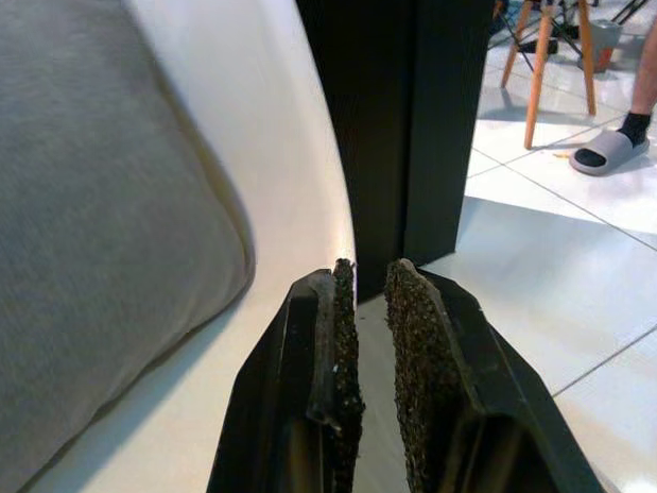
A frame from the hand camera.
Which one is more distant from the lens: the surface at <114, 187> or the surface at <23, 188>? the surface at <114, 187>
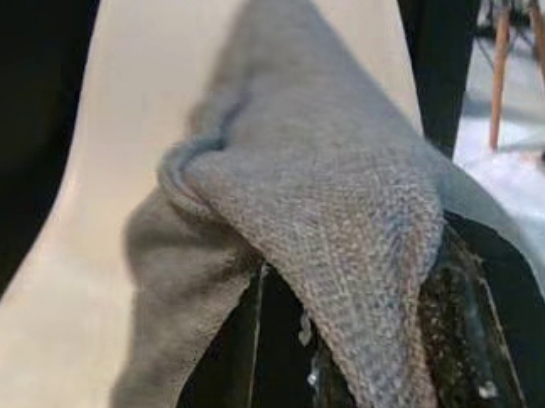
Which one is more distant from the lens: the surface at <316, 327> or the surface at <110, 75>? the surface at <110, 75>
